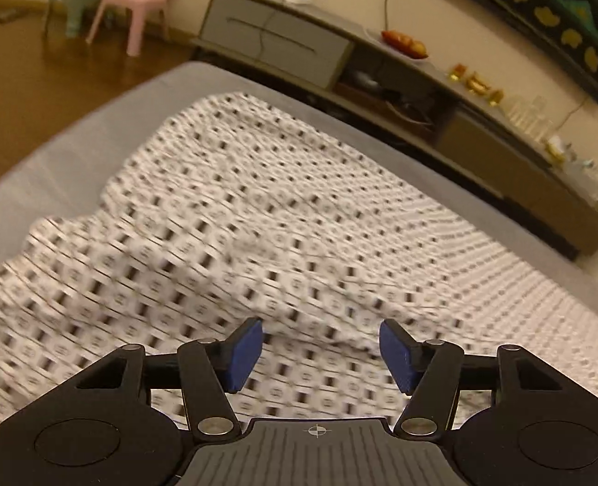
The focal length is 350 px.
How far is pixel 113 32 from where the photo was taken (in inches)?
57.67

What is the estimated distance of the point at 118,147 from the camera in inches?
9.51

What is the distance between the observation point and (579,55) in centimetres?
103.6

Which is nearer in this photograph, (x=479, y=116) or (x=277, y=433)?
(x=277, y=433)

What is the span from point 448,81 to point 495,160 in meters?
0.402

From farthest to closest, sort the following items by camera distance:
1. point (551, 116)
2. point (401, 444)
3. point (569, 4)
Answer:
point (551, 116)
point (569, 4)
point (401, 444)

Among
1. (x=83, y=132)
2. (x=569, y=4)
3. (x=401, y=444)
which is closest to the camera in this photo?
(x=401, y=444)

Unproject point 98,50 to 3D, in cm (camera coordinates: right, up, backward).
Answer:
(-100.9, 94.7, -130.1)

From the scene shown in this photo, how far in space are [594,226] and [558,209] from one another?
11.26 inches

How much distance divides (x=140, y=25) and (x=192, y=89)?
4.582ft

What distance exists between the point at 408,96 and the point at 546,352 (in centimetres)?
141.9

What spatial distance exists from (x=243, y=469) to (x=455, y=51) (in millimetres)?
1757

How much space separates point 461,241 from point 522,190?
4.361 feet

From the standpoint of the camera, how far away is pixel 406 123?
1.355 meters

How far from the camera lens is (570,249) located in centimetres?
148.2

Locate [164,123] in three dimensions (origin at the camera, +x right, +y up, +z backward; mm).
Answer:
(-121, 106, -279)

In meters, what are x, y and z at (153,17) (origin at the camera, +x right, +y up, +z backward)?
(-0.791, 1.187, -1.422)

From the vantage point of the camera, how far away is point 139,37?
1.291 m

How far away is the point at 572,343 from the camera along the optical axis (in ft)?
0.994

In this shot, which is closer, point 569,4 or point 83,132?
point 83,132

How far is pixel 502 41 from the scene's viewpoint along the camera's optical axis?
121.8 cm

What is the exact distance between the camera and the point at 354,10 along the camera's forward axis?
132.3 cm

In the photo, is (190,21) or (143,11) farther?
(190,21)
